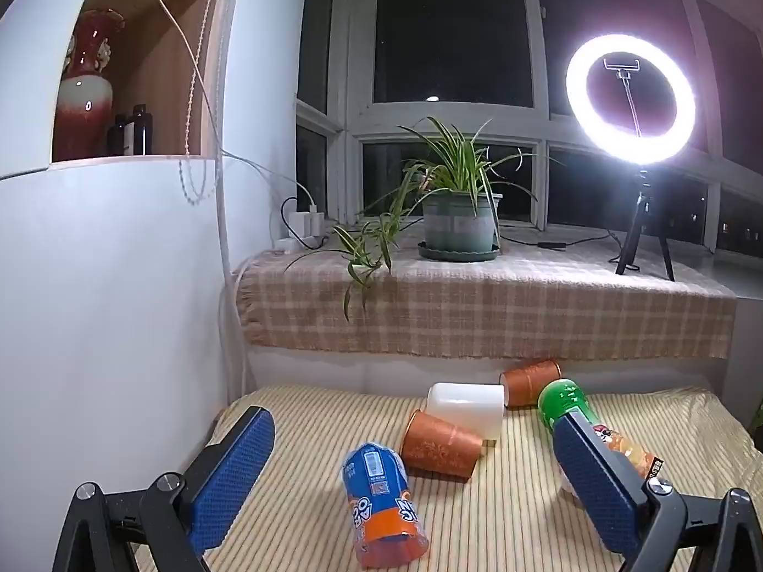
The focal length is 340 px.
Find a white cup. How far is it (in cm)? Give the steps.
Location: (471, 406)
Endpoints: (425, 408), (503, 413)
Span in the image = sqrt((503 - 425)^2 + (413 - 408)^2) = 78 px
Physical span ≈ 9.5 cm
Depth = focal length * physical span / span in the image = 340 * 9.5 / 78 = 41.4 cm
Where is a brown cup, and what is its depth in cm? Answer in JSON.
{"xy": [438, 446], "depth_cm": 34.2}
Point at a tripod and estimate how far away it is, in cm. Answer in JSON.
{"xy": [642, 216], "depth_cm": 48.0}
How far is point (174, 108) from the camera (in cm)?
37.5
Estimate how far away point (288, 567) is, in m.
0.235
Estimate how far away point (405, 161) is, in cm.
114.5
